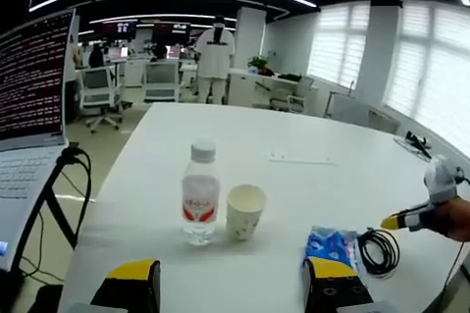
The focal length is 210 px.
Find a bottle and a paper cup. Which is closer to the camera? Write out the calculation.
Bottle: pixel (201, 185), depth ≈ 27.4 cm
Paper cup: pixel (245, 198), depth ≈ 34.0 cm
Comparison: 27.4 < 34.0
Closer to the camera: bottle
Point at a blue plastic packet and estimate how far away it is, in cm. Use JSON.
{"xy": [328, 242], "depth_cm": 33.5}
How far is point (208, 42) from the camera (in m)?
2.360
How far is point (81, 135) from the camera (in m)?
2.252
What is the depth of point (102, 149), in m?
2.022
